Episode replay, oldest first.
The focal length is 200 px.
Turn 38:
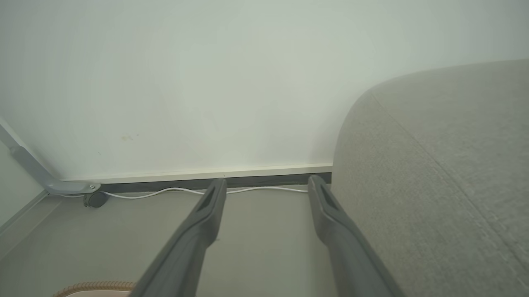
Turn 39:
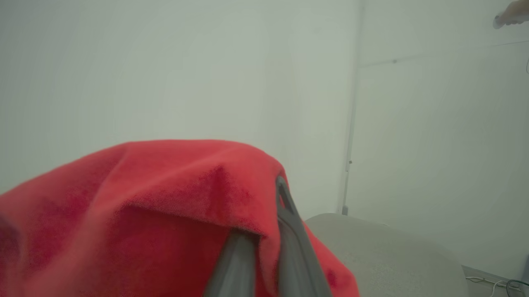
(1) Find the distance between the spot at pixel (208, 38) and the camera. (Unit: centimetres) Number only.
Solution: 46.9
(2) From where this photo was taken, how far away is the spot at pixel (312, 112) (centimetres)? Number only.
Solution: 81.4
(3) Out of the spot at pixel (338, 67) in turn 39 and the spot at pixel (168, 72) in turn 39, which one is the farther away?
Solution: spot at pixel (338, 67) in turn 39
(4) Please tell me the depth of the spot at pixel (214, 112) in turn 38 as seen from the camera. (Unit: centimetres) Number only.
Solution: 51.4
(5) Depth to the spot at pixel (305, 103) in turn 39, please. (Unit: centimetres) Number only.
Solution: 77.6
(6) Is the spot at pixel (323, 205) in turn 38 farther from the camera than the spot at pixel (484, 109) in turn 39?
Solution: No
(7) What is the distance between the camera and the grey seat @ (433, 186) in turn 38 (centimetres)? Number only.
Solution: 13.8
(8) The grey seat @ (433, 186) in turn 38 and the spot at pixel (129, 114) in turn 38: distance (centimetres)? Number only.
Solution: 63.9
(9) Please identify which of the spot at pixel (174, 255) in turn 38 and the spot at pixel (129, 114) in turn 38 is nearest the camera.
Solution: spot at pixel (174, 255) in turn 38
